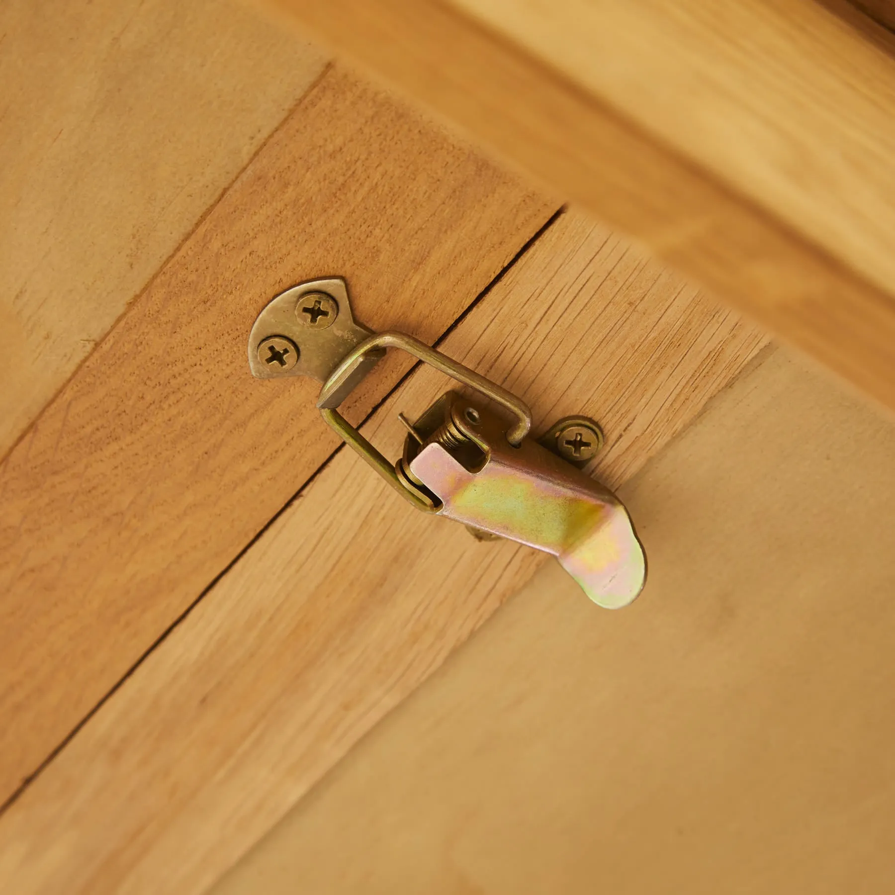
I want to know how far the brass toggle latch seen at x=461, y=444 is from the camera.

173 mm

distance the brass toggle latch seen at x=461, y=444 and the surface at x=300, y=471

28 mm

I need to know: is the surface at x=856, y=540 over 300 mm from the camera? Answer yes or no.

No

